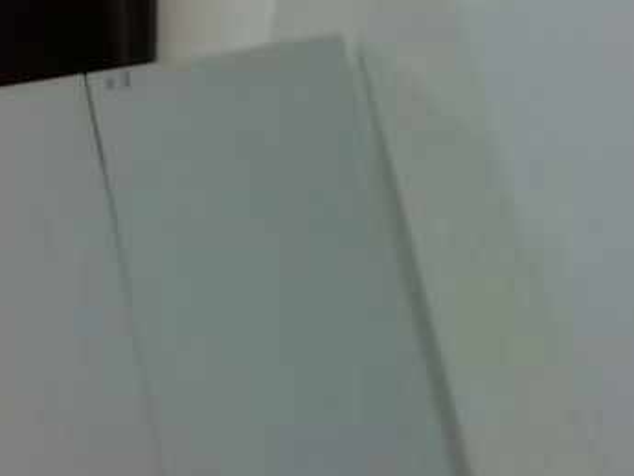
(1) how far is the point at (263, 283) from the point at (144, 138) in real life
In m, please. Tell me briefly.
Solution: approx 0.27 m
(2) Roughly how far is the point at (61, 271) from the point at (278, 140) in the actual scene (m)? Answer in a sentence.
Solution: They're about 0.35 m apart.
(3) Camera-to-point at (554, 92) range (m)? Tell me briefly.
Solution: 0.95 m.
